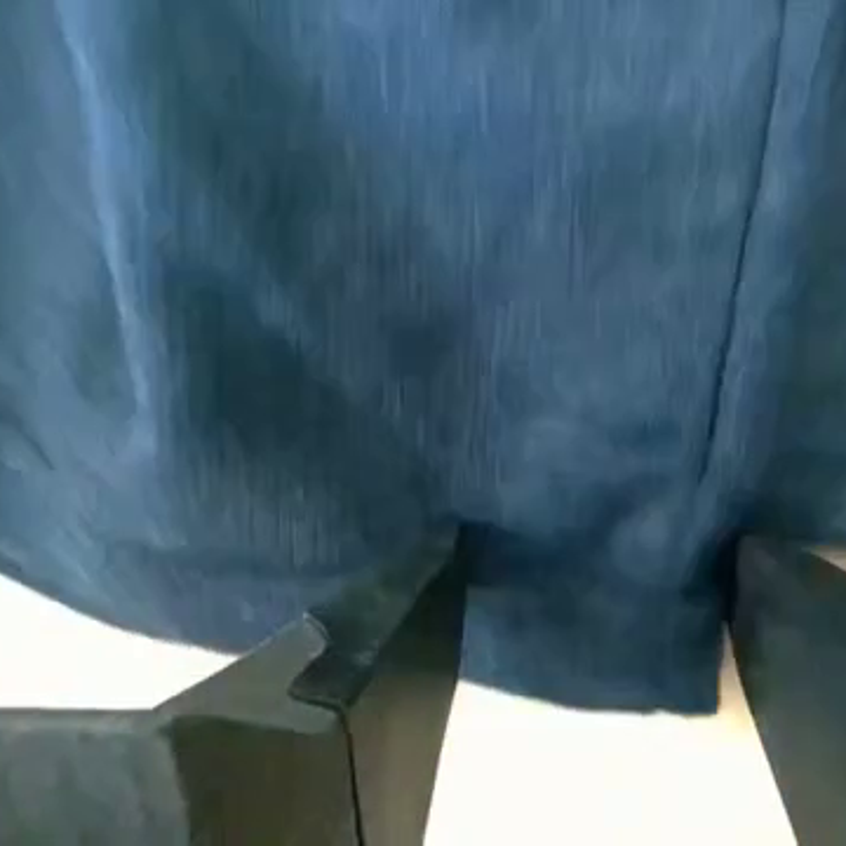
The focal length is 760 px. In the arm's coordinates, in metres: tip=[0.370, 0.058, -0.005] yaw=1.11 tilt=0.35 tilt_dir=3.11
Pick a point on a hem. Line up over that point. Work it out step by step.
Hem: at (588, 635)
Where the gripper would land: (604, 562)
Gap right in the image ≈ -0.002 m
Gap up in the image ≈ -0.011 m
Image right, in the arm's axes = (cos(yaw), sin(yaw)) = (cos(1.11), sin(1.11)) = (0.445, 0.896)
Image up, in the arm's axes = (-sin(yaw), cos(yaw)) = (-0.896, 0.445)
Move = gap right × image right + gap up × image up = -0.002 × (0.445, 0.896) + (-0.011) × (-0.896, 0.445) = (0.009, -0.007) m
Target = tip + move = (0.370, 0.058) + (0.009, -0.007) = (0.379, 0.051) m
Distance to move = √(0.009² + (-0.007)²) = 0.011 m
Already lined up (within 0.02 m)? 0.011 < 0.02, so yes
